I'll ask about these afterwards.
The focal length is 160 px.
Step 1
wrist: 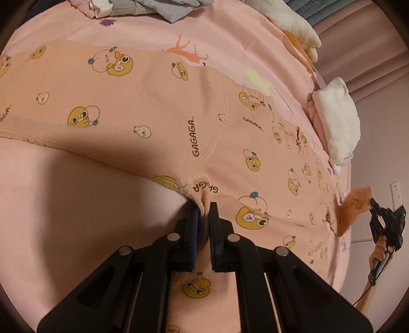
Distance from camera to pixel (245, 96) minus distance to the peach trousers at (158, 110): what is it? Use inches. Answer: 2.9 inches
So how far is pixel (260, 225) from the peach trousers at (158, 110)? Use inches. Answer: 5.2 inches
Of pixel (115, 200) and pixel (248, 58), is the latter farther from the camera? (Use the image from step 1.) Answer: yes
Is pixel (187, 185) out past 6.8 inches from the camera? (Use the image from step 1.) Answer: no
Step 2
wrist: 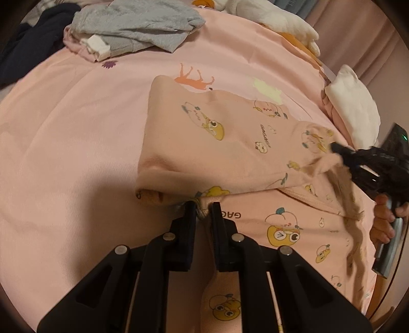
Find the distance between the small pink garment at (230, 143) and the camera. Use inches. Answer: 5.7 inches
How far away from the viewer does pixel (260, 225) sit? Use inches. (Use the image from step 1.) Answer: 5.1 inches
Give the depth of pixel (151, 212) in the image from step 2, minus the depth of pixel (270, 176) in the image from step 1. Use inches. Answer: -2.7 inches
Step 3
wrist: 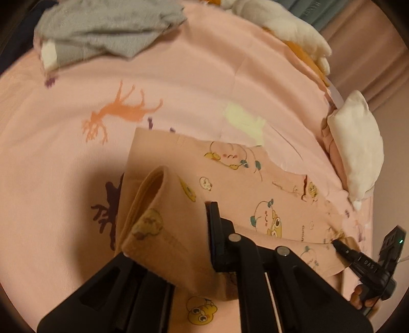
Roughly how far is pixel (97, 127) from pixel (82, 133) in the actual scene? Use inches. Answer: 0.6 inches
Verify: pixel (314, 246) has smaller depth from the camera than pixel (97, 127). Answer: no
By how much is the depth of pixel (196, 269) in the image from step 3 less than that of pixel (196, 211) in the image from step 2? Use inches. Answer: 1.4 inches
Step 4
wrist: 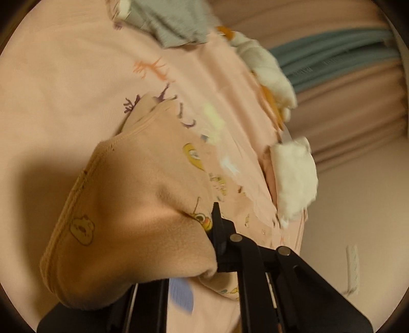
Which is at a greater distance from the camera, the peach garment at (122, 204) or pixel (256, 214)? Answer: pixel (256, 214)
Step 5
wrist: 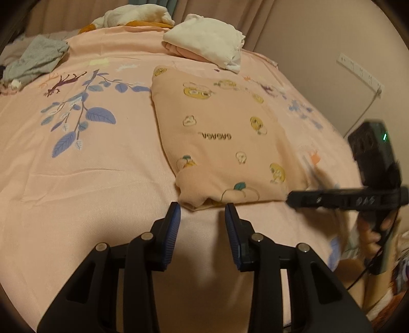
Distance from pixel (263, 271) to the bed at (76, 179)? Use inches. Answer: 5.4 inches
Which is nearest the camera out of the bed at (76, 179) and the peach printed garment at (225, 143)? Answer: the bed
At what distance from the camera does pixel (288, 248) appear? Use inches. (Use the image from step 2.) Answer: 2.6 inches
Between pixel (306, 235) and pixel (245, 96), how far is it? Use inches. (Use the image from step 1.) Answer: 8.4 inches
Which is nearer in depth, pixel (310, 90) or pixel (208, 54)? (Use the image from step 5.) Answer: pixel (208, 54)
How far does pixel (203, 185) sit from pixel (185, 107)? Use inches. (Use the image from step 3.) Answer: 3.2 inches
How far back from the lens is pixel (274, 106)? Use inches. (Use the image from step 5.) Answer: 13.3 inches
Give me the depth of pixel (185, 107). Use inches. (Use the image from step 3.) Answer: 6.0 inches
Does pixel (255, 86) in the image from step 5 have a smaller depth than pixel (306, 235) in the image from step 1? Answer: no
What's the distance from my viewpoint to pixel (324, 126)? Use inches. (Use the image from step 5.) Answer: 16.5 inches
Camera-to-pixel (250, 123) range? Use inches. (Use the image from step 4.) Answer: 16.4 inches
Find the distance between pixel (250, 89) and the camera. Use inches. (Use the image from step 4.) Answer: 16.2 inches
